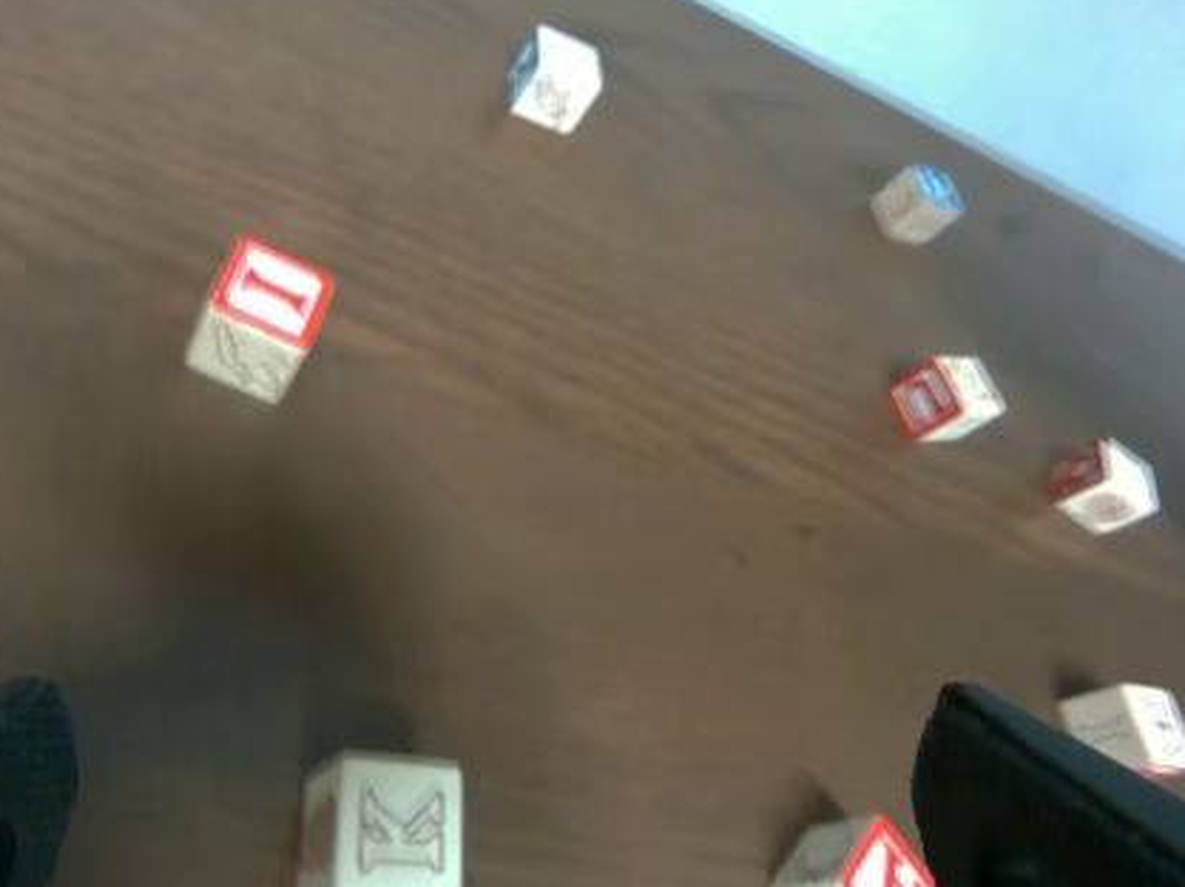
Which side of the red-marked cube near (x=944, y=399), left or right in the image, would need padding to protect it from a sideways knock against the block near (x=274, y=291)?
left
Which direction, left or right, is a sideways-moving arm going if it passes over the block near (x=274, y=291) before the red-marked cube near (x=944, y=399)?
right
Suppose someone insists the block near (x=274, y=291) is not farther from the camera than the red-marked cube near (x=944, y=399). Are they right or wrong?
right
